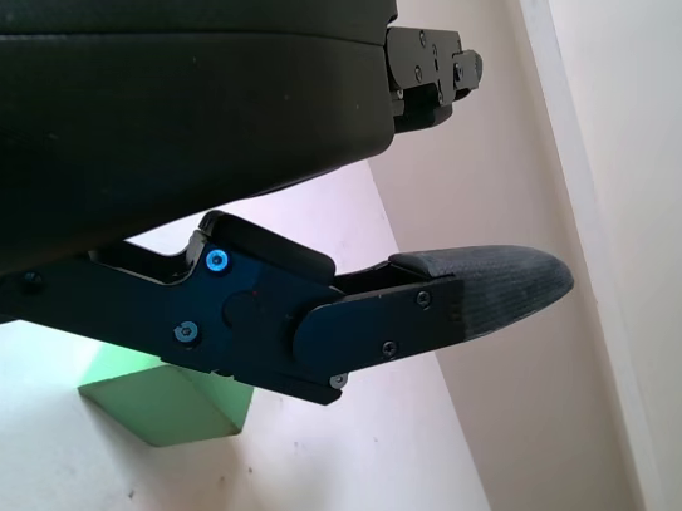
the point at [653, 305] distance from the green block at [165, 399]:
61.1 cm
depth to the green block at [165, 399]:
17.3 cm
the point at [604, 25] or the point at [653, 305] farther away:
the point at [653, 305]
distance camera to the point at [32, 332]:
16.8 cm
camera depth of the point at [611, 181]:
55.5 cm
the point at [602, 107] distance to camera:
53.3 cm
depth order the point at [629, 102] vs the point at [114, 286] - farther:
the point at [629, 102]
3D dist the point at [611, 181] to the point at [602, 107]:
8.4 cm
